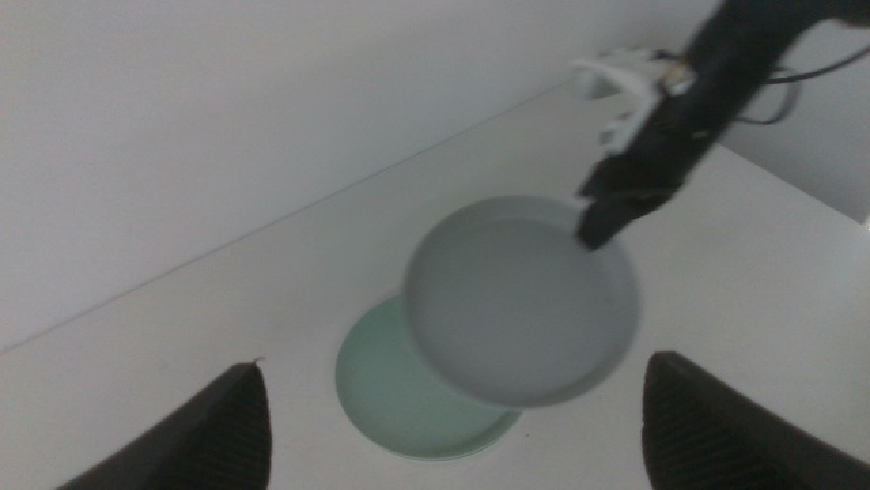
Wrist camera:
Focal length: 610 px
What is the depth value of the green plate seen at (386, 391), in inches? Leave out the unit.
22.5
